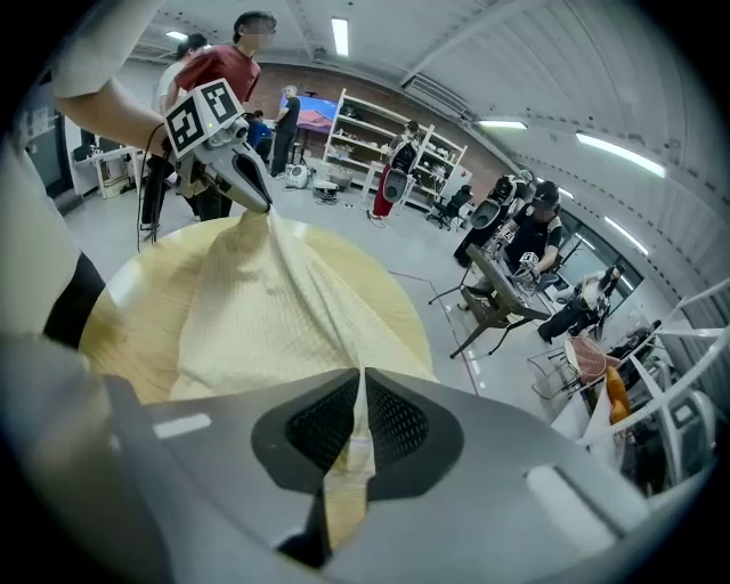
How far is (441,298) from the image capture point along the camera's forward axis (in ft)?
5.72

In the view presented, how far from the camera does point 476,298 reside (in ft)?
4.28

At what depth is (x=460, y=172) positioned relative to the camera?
356.9 cm

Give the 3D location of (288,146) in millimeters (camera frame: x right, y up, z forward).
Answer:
(-1405, 2468, 2447)

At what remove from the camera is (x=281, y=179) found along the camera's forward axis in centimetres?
277.3

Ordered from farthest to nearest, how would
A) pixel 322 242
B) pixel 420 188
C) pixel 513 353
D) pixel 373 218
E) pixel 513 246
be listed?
pixel 420 188, pixel 373 218, pixel 513 353, pixel 513 246, pixel 322 242

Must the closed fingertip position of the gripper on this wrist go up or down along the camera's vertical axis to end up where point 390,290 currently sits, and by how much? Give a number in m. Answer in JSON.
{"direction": "up", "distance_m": 0.039}

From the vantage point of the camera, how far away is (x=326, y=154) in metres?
3.17

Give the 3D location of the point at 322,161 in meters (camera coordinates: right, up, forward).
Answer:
(-0.964, 2.685, 3.249)

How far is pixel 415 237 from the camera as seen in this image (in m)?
2.72

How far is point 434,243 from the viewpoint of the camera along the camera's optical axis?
9.350 ft

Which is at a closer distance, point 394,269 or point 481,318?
point 481,318

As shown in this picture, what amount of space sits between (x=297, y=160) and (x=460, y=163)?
4.16 meters

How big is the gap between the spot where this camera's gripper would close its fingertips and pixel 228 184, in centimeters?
26.3

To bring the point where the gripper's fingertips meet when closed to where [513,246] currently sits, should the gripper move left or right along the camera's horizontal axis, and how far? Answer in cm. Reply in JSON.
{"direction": "right", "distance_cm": 113.3}

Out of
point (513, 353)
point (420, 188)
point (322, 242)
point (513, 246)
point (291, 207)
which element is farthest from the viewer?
point (420, 188)

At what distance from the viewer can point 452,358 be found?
122.5 centimetres

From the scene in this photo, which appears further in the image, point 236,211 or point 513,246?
point 236,211

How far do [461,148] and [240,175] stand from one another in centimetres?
490.4

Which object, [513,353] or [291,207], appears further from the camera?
[291,207]

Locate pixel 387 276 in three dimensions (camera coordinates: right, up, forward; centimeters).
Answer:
(4.9, 1.7, 39.4)

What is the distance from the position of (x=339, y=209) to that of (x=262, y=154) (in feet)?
7.78

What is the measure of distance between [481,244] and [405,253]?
4.268ft

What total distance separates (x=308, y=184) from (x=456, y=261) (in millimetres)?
2970

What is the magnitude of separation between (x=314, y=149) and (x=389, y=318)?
457.5 centimetres

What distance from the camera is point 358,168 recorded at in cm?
360.4

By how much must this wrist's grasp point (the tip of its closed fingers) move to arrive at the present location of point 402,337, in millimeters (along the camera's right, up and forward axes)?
(68, -38, 176)
